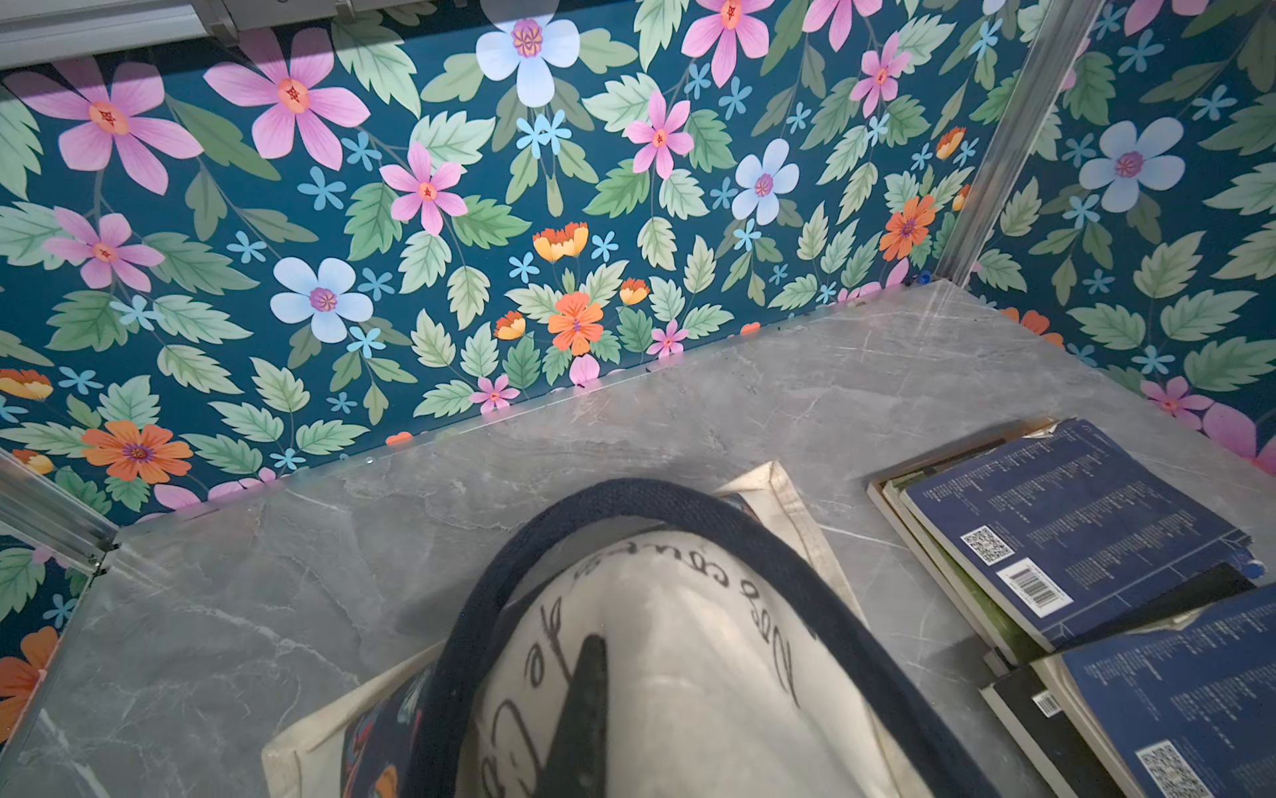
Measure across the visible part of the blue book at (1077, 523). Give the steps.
Real span: about 16.0 cm
Edges: (1043, 430), (1113, 618)
Span in pixels = sqrt((1113 - 1043)^2 + (618 - 430)^2) = 201 px
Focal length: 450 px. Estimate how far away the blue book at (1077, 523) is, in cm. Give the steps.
Distance from the camera = focal length * real span / span in pixels = 450 * 16.0 / 201 = 35.8 cm
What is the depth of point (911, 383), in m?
0.541
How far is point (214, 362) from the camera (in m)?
0.457
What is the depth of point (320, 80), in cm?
35.7
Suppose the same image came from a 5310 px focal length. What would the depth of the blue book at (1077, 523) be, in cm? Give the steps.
Distance from the camera = focal length * real span / span in pixels = 5310 * 16.0 / 201 = 422.7 cm
